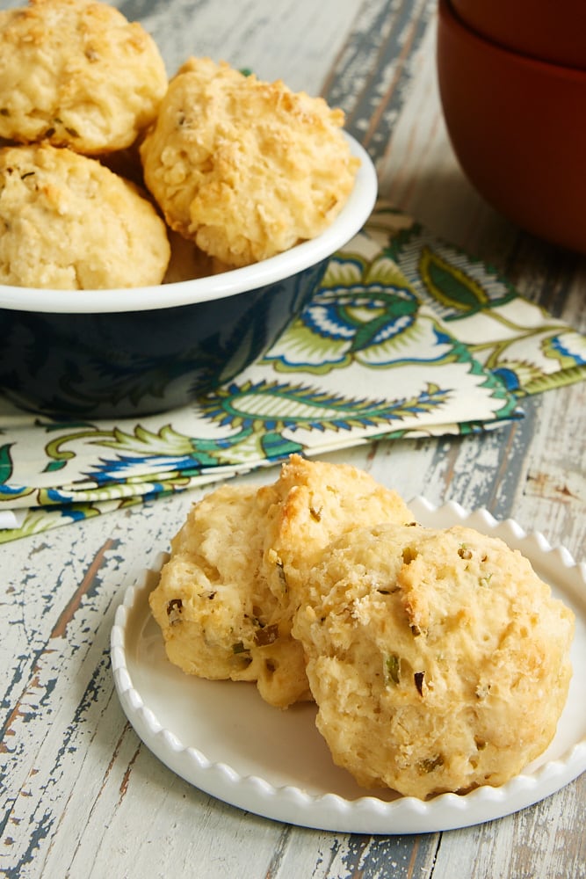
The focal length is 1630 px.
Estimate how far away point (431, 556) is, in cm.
40.4
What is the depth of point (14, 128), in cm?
50.3
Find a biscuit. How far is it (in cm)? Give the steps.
Location: (433, 657)
Endpoints: (330, 547), (528, 760)
Size in the image = √((528 - 330)² + (760 - 547)²) = 291 px
Real size ≈ 7.0 cm
Distance = focal length · real size / size in the image = 1630 · 7.0 / 291 = 39.2 cm
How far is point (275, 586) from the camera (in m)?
0.419
